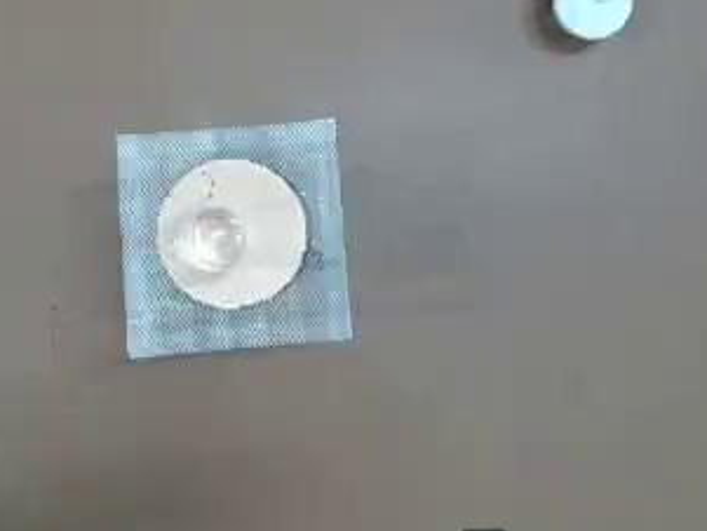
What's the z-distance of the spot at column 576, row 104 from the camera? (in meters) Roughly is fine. 0.64 m.
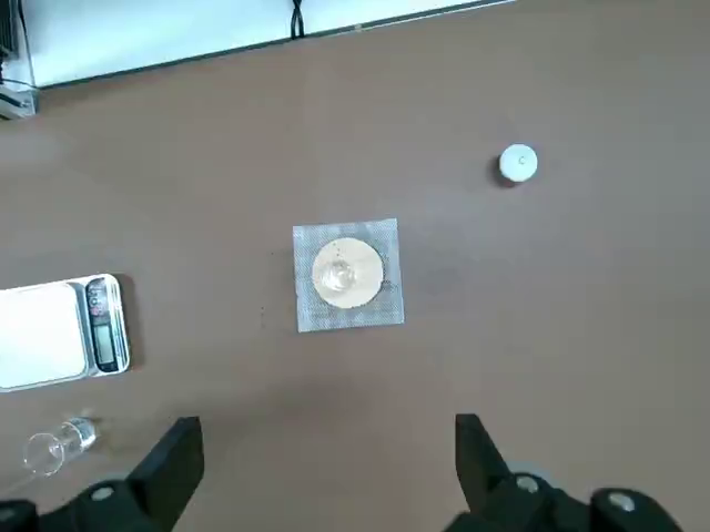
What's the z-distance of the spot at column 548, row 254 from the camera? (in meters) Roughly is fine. 0.62 m.
